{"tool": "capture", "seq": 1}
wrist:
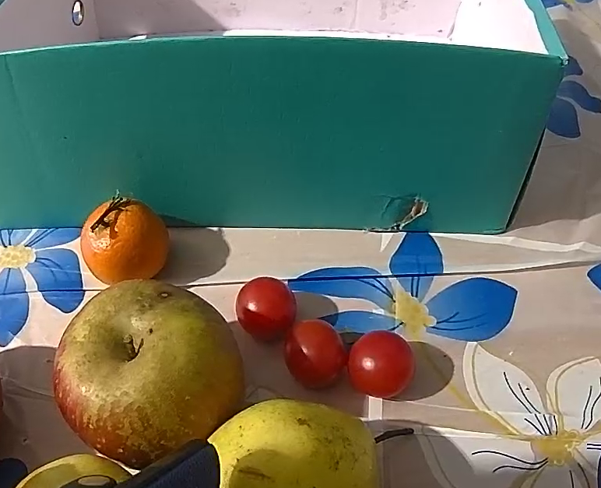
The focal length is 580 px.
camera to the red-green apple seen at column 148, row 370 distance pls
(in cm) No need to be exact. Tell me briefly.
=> The red-green apple seen at column 148, row 370 sits about 18 centimeters away.
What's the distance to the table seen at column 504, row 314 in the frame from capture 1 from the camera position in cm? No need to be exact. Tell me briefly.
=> That's 25 centimeters.
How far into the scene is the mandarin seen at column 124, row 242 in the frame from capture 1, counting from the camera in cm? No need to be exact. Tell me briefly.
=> 25 centimeters, roughly.
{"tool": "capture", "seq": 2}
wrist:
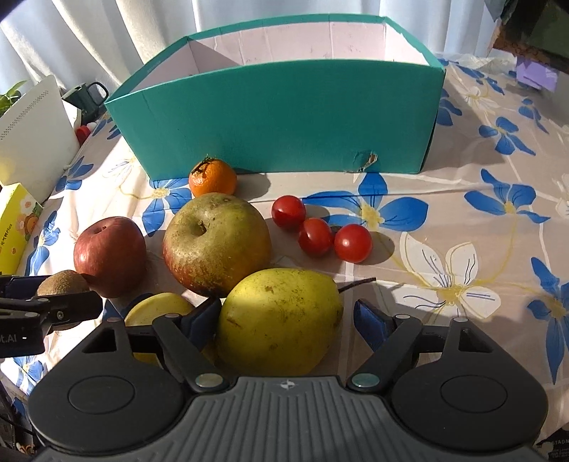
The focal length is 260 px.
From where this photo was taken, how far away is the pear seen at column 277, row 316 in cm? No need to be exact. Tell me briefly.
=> Approximately 11 centimeters.
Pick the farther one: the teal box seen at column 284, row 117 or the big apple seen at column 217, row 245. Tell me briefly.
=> The teal box lies farther out.
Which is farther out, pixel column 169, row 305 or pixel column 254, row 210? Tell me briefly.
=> Farther: pixel column 254, row 210
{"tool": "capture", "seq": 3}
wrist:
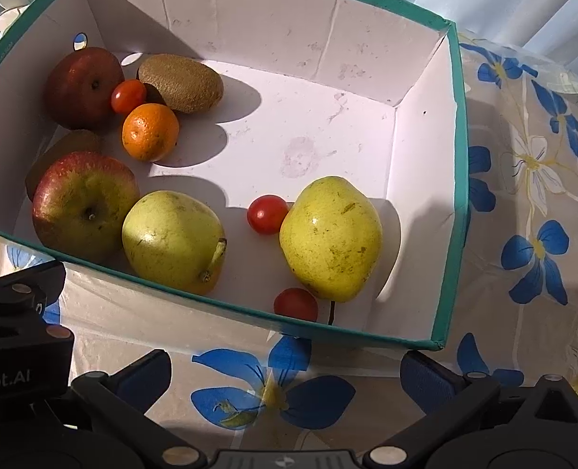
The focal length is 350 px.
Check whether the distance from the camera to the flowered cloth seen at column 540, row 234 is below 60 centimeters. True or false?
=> True.
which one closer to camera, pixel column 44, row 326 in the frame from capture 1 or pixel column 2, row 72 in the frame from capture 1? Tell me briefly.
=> Pixel column 2, row 72 in the frame from capture 1, I think.
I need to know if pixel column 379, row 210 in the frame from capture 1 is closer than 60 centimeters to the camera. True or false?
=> True.
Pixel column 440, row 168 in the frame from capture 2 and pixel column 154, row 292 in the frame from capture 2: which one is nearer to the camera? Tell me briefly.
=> It's pixel column 154, row 292 in the frame from capture 2.
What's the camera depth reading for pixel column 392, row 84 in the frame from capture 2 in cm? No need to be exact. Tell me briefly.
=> Estimated at 15 centimeters.
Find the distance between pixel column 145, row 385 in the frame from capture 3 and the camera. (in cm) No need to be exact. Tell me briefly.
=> 10 centimeters, roughly.
